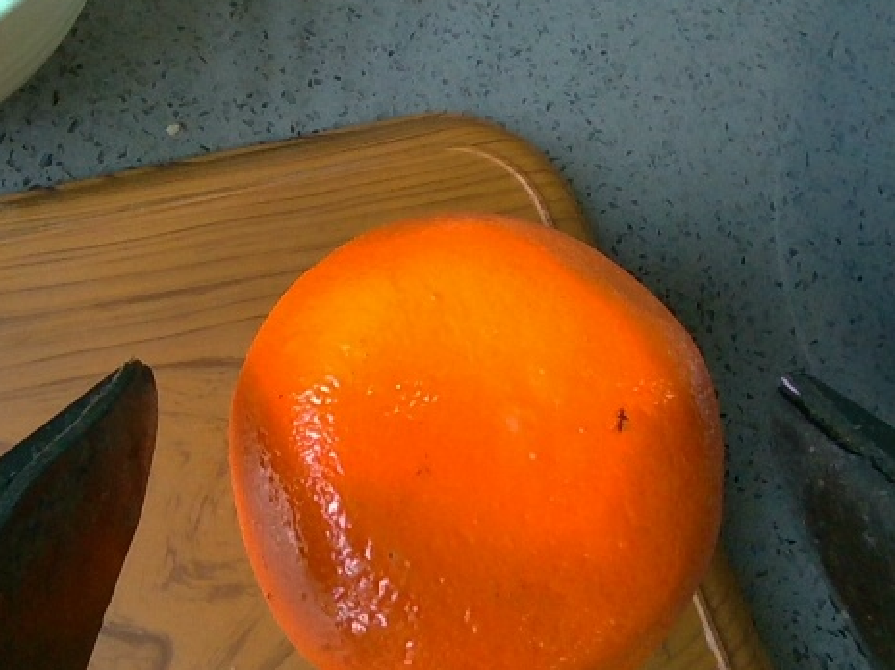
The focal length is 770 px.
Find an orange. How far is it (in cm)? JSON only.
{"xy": [476, 438], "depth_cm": 9.1}
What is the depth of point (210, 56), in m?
0.190
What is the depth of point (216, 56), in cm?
19.0
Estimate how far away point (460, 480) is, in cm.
9.0
